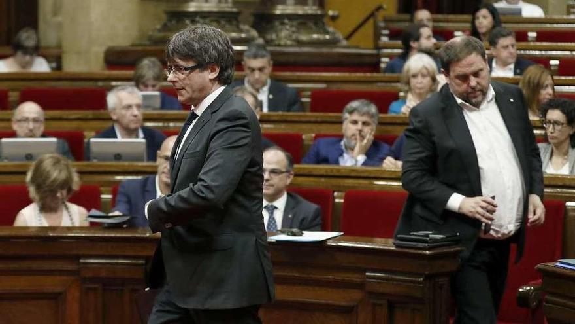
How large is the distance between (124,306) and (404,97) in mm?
6584

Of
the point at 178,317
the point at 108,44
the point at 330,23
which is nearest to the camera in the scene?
the point at 178,317

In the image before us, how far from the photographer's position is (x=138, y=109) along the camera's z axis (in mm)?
12328

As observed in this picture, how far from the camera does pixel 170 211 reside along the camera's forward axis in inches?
216

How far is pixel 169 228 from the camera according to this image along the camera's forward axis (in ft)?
18.6

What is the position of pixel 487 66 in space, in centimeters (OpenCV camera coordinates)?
(63, -30, 706)

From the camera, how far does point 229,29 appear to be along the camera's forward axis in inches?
711

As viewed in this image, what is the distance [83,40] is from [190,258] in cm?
1342

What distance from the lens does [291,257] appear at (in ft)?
23.6

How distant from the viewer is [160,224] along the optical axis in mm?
5566

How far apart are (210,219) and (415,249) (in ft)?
4.19

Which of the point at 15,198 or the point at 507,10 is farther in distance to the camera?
the point at 507,10

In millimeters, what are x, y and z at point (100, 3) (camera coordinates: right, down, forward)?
(-1596, -1348, 19016)

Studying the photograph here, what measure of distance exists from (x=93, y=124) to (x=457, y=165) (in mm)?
6269

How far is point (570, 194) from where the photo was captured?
861 centimetres

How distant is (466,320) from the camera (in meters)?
7.02

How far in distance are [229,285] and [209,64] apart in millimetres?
555

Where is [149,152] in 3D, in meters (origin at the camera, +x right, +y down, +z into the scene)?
(-0.74, -0.05, 12.00)

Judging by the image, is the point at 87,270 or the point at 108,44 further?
the point at 108,44

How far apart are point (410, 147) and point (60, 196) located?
95.2 inches

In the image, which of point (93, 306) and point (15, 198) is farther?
point (15, 198)

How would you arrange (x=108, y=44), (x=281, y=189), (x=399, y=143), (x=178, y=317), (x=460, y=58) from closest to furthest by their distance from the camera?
(x=178, y=317) → (x=460, y=58) → (x=281, y=189) → (x=399, y=143) → (x=108, y=44)

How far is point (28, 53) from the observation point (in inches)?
693
